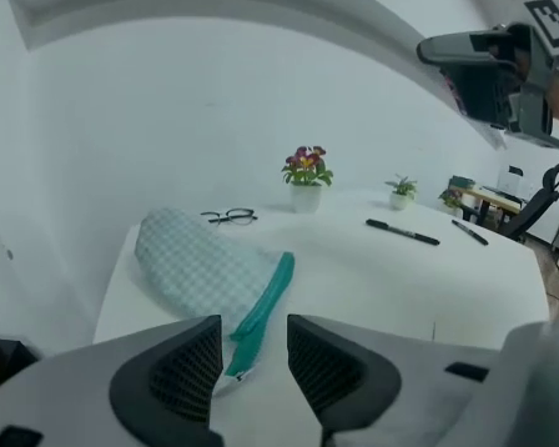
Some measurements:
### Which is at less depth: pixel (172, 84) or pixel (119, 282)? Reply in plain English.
Pixel (172, 84) and pixel (119, 282) differ in depth, and the closer of them is pixel (119, 282).

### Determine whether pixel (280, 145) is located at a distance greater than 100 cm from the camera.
No

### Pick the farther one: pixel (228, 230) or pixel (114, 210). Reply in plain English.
In terms of distance to the camera, between pixel (228, 230) and pixel (114, 210) the larger belongs to pixel (114, 210).

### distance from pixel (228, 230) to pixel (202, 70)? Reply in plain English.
The distance from pixel (228, 230) to pixel (202, 70) is 47.7 cm.

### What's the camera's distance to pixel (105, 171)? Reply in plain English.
The image puts pixel (105, 171) at a depth of 39.4 cm.

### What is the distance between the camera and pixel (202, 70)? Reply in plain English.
Pixel (202, 70) lies at roughly 42.6 cm from the camera.

